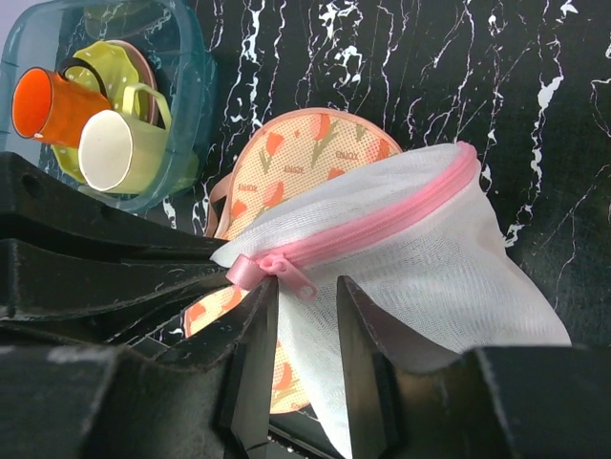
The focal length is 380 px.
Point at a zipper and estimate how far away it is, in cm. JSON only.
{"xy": [281, 262], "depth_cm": 15.0}
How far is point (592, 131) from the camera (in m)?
0.297
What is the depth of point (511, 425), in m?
0.030
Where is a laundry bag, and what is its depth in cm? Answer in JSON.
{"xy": [404, 224], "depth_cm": 15.3}
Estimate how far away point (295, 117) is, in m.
0.368
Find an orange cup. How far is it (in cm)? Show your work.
Location: (53, 107)
Endpoints: (53, 144), (70, 59)
Size in the image = √((70 − 53)² + (144 − 59)²) = 87 px
Real size ≈ 10.6 cm
Depth = focal length × real size ÷ size in the image = 380 × 10.6 ÷ 87 = 46.3 cm
